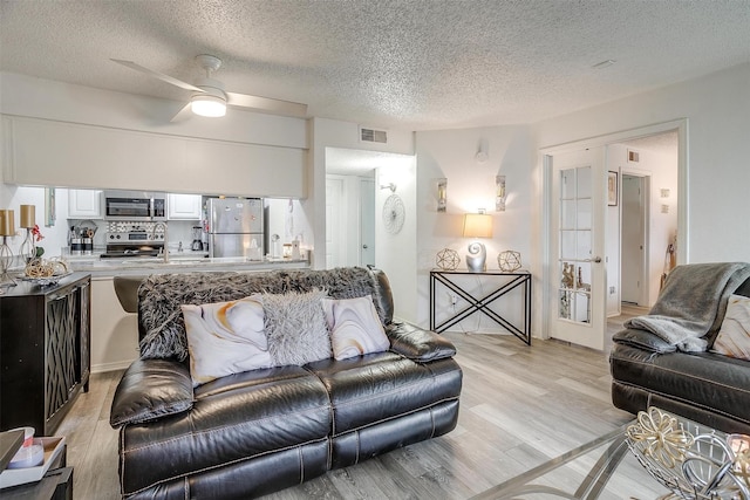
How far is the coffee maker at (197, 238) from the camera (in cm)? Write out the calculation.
Opposite edges: (197, 225), (196, 251)
Actual size ~ 38.9 cm
Size in pixels = sqrt((197 - 196)**2 + (251 - 225)**2) = 26 px
Focal length ~ 370 px
Distance from the camera = focal length * actual size / size in pixels = 370 * 38.9 / 26 = 553.6 cm
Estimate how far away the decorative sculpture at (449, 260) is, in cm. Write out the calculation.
Opposite edges: (435, 259), (460, 259)
Actual size ~ 31.8 cm
Size in pixels = 460 - 435 = 25 px
Distance from the camera = focal length * actual size / size in pixels = 370 * 31.8 / 25 = 470.6 cm
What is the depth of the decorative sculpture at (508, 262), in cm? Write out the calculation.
Opposite edges: (497, 261), (521, 261)
Actual size ~ 29.2 cm
Size in pixels = 521 - 497 = 24 px
Distance from the camera = focal length * actual size / size in pixels = 370 * 29.2 / 24 = 450.2 cm
